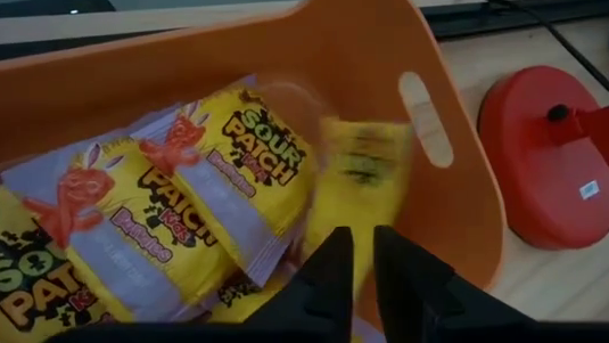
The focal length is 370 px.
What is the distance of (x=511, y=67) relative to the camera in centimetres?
30.7

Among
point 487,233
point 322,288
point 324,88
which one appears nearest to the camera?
point 322,288

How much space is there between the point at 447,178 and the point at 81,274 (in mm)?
149

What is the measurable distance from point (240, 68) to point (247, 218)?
75 mm

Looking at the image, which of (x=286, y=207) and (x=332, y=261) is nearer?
(x=332, y=261)

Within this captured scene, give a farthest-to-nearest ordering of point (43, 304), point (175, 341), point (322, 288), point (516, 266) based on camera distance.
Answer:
point (516, 266) → point (43, 304) → point (322, 288) → point (175, 341)

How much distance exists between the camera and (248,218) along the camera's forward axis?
0.500 ft

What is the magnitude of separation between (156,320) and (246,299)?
37 millimetres

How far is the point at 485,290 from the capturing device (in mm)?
140

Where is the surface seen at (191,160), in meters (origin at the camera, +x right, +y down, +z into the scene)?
(-0.044, -0.004, 0.146)

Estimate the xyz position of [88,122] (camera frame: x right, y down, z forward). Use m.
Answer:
(-0.091, -0.021, 0.160)

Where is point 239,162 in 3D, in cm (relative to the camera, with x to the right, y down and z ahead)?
(-2.7, -0.4, 15.9)

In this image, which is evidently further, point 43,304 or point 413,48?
point 413,48

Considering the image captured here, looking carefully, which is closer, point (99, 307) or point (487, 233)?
point (99, 307)

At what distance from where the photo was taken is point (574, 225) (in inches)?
10.13

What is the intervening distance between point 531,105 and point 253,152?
21.8 centimetres

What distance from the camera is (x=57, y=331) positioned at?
120mm

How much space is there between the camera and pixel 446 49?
27.7 cm

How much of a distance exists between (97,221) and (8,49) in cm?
9.3

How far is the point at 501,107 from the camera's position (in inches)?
10.24

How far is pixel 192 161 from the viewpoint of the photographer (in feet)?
0.481

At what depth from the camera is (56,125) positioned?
152 millimetres

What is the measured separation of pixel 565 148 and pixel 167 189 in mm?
280
